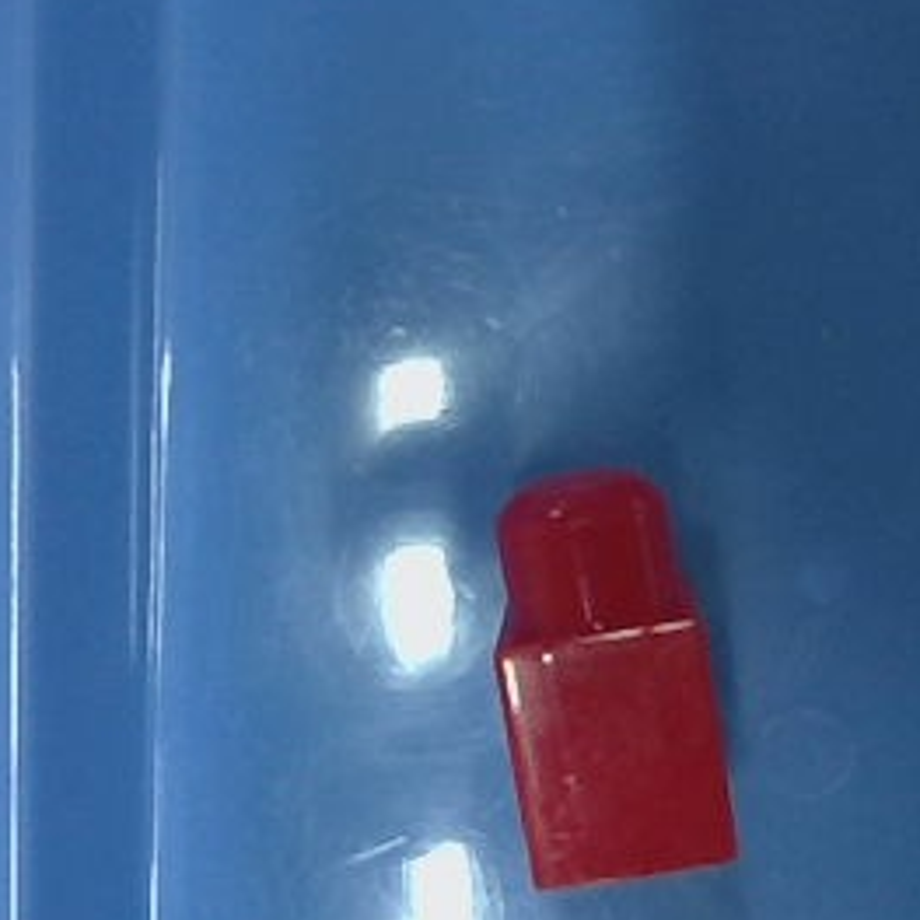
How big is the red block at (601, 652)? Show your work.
True size ~ 5.9 cm
Edges: (574, 478), (637, 875)
Apparent size = sqrt((637 - 574)**2 + (875 - 478)**2) = 402 px
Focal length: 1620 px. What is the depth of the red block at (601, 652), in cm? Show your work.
Distance = focal length * true size / apparent size = 1620 * 5.9 / 402 = 23.8 cm
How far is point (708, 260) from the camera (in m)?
0.251
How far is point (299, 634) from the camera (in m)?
0.261
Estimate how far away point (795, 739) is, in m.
0.265
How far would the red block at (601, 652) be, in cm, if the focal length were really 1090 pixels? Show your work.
Distance = focal length * true size / apparent size = 1090 * 5.9 / 402 = 16.0 cm
